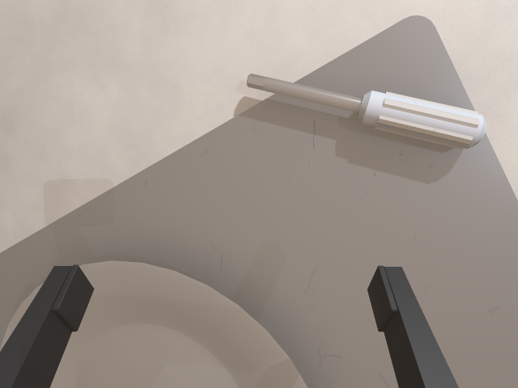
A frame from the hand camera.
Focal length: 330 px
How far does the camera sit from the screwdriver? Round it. about 16 centimeters
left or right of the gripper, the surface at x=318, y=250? right
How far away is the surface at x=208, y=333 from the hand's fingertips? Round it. about 11 centimeters
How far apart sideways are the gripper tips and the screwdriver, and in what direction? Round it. right by 8 centimeters
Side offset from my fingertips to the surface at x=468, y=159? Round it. right by 12 centimeters
